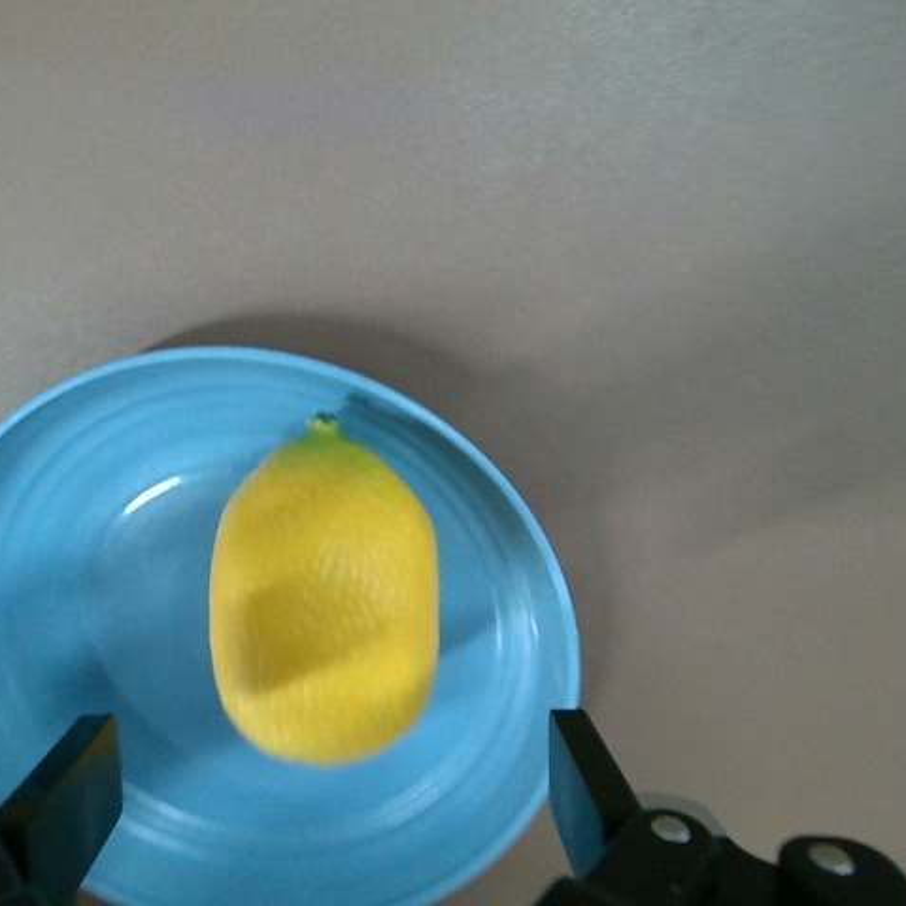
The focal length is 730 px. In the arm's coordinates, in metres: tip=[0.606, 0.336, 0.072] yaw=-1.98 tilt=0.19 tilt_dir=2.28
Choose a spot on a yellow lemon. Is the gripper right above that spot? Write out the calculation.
Yellow lemon: pixel (327, 597)
Where the gripper would land: (343, 687)
Offset right in the picture ≈ -0.003 m
Offset up in the picture ≈ 0.023 m
Picture right, in the arm's axes = (cos(yaw), sin(yaw)) = (cos(-1.98), sin(-1.98)) = (-0.398, -0.917)
Picture up, in the arm's axes = (-sin(yaw), cos(yaw)) = (0.917, -0.398)
Move = offset right * picture right + offset up * picture up = -0.003 * (-0.398, -0.917) + 0.023 * (0.917, -0.398) = (0.022, -0.006) m
Target = tip + move = (0.606, 0.336) + (0.022, -0.006) = (0.628, 0.330) m
Distance to move = sqrt(0.022^2 + (-0.006)^2) = 0.023 m
Lined up (within 0.02 m)? 0.023 >= 0.02, so no
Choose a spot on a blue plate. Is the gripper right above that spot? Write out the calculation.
Blue plate: pixel (19, 548)
Where the gripper would land: (343, 687)
Offset right in the picture ≈ -0.108 m
Offset up in the picture ≈ 0.012 m
Picture right, in the arm's axes = (cos(yaw), sin(yaw)) = (cos(-1.98), sin(-1.98)) = (-0.398, -0.917)
Picture up, in the arm's axes = (-sin(yaw), cos(yaw)) = (0.917, -0.398)
Move = offset right * picture right + offset up * picture up = -0.108 * (-0.398, -0.917) + 0.012 * (0.917, -0.398) = (0.054, 0.094) m
Target = tip + move = (0.606, 0.336) + (0.054, 0.094) = (0.660, 0.430) m
Distance to move = sqrt(0.054^2 + 0.094^2) = 0.108 m
Lined up (within 0.02 m)? 0.108 >= 0.02, so no
